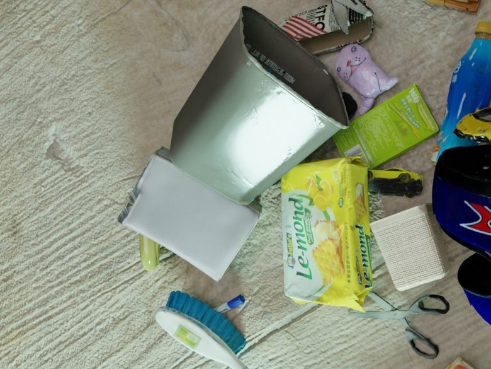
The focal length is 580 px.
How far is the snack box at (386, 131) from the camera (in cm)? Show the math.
Opposite edges: (341, 156), (428, 106)
Actual size across the line of sight: about 15.9 cm
Size in pixels = sqrt((428 - 341)^2 + (156 - 106)^2) = 100 px
Distance from the camera = focal length * actual size / size in pixels = 580 * 15.9 / 100 = 92.2 cm
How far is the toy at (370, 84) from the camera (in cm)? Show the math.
Opposite edges: (340, 50), (381, 93)
Actual size across the line of sight: about 9.6 cm
Size in pixels = sqrt((381 - 340)^2 + (93 - 50)^2) = 59 px
Distance from the camera = focal length * actual size / size in pixels = 580 * 9.6 / 59 = 94.4 cm
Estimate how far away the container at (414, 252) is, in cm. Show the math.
Opposite edges: (399, 212), (426, 283)
Actual size across the line of sight: about 11.5 cm
Size in pixels = sqrt((426 - 399)^2 + (283 - 212)^2) = 76 px
Distance from the camera = focal length * actual size / size in pixels = 580 * 11.5 / 76 = 87.8 cm
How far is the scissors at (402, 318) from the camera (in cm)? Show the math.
Opposite edges: (355, 311), (433, 358)
Actual size across the line of sight: about 14.4 cm
Size in pixels = sqrt((433 - 355)^2 + (358 - 311)^2) = 91 px
Distance from the camera = focal length * actual size / size in pixels = 580 * 14.4 / 91 = 91.8 cm
